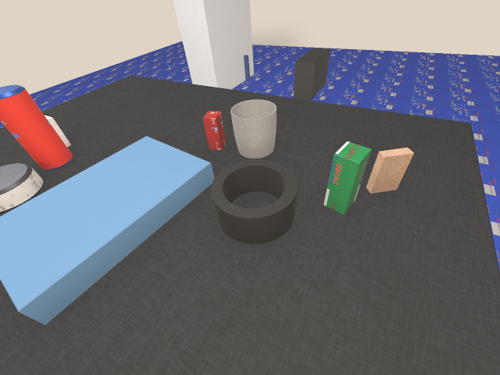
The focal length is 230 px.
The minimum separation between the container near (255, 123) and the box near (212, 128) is 0.025m.
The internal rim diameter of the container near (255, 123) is 0.070m.
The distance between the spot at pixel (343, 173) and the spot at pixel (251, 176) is 0.118m.
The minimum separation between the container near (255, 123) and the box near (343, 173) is 0.127m.
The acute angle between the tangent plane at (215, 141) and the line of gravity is 0°.
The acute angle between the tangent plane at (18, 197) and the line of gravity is 0°.
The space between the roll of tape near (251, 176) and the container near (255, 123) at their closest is 0.063m.
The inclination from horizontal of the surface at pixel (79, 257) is 1°.
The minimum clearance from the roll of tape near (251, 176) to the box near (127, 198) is 0.037m.
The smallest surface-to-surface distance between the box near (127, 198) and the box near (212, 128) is 0.061m.
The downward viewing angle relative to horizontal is 43°.
